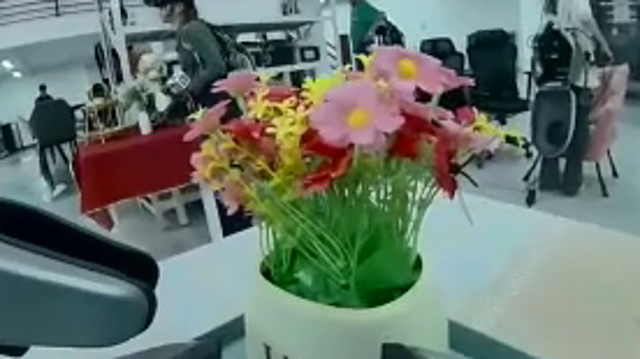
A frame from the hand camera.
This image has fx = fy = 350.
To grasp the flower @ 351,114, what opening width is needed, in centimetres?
2.8 cm
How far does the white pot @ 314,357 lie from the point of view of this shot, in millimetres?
167 mm
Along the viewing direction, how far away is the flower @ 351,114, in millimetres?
129 mm
